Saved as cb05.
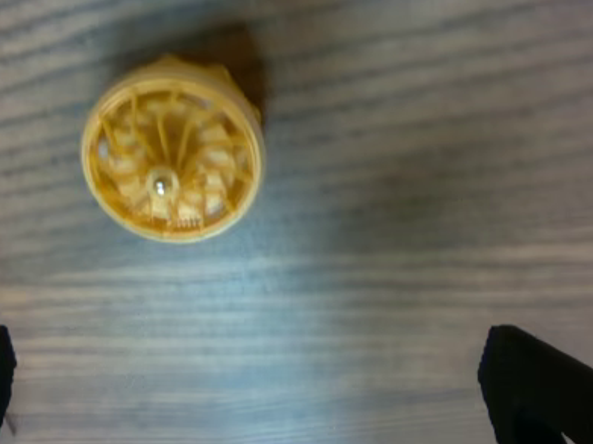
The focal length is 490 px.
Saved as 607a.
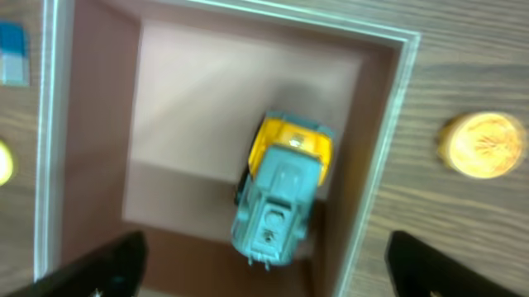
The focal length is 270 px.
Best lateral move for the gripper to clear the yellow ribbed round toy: left.
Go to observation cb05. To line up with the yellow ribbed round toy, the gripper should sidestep left.
